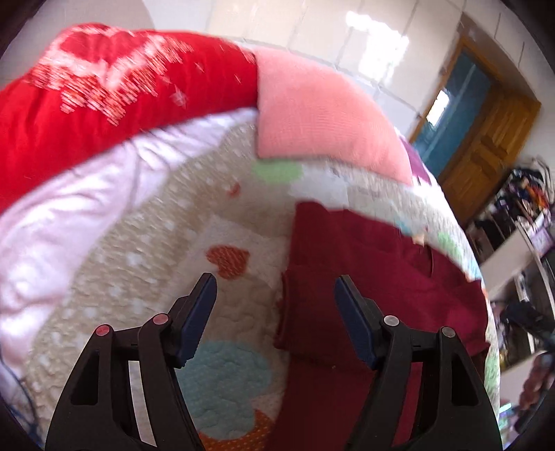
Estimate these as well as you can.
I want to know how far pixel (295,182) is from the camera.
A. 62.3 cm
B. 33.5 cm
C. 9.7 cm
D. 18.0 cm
B. 33.5 cm
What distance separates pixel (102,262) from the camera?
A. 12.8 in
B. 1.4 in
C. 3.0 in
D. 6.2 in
D. 6.2 in
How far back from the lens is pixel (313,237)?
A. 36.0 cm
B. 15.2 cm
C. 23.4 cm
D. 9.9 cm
C. 23.4 cm
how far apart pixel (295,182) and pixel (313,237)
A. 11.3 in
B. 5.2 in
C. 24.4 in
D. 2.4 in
B. 5.2 in
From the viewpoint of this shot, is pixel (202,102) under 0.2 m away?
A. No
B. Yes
A. No
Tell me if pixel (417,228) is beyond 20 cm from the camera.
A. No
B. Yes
B. Yes
